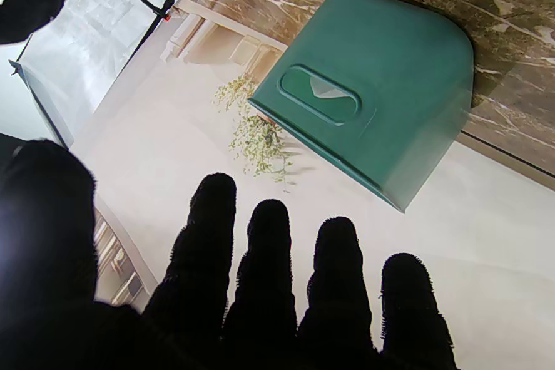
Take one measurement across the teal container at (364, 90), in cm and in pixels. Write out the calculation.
True size ≈ 14.6 cm
Opposite edges: (325, 157), (429, 10)
Size in pixels = √((429 − 325)² + (157 − 10)²) = 180 px
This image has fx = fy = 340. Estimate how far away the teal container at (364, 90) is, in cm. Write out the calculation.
Depth = focal length × true size / size in pixels = 340 × 14.6 / 180 = 27.6 cm
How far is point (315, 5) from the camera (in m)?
0.43
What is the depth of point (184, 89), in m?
0.98
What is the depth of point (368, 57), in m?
0.28
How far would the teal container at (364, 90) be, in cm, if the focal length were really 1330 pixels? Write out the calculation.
Depth = focal length × true size / size in pixels = 1330 × 14.6 / 180 = 107.9 cm
